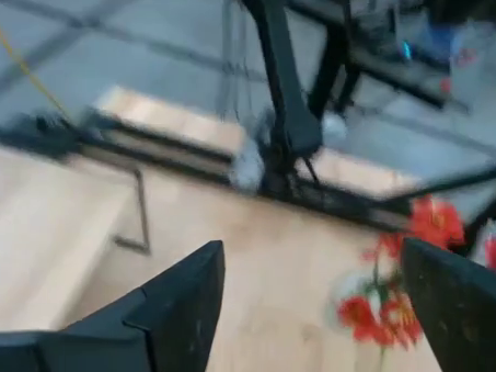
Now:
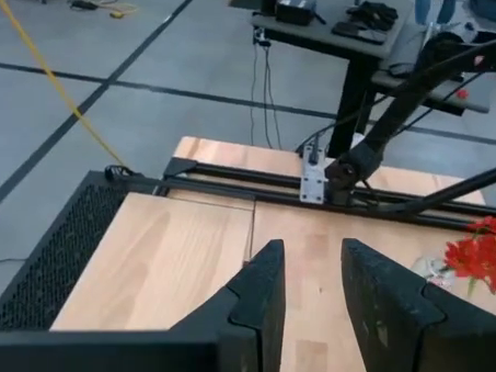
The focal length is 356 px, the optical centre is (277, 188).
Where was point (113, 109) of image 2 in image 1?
[83, 52]
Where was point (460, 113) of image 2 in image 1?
[440, 107]
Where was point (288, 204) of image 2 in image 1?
[212, 183]
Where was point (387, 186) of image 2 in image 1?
[337, 177]
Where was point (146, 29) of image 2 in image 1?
out of view
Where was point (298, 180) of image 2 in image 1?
[231, 155]
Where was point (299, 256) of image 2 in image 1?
hidden
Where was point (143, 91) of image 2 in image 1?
[121, 38]
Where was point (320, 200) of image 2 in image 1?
[252, 183]
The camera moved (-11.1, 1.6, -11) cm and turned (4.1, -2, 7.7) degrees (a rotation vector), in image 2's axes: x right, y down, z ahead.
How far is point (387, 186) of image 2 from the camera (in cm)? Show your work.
Same point in image 1: (337, 177)
Lens distortion: small
With the camera's turn undone = (337, 177) rotated by (-4.1, 2, -7.7) degrees = (349, 194)
Disparity in x = 349 - 387 = -38 px
Pixels from centre = 349 - 277 = 72 px
Depth = (focal length × move right - pixels from centre × move ahead) / disparity = (356 × (-11.1) - 72 × (-11)) / (-38) = (-3951.6 - (-792)) / (-38) = -3159.6 / (-38) = 83.1 cm
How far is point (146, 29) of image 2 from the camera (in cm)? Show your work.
Same point in image 1: out of view, so can't triangulate
Estimated depth ≈ 331.7 cm
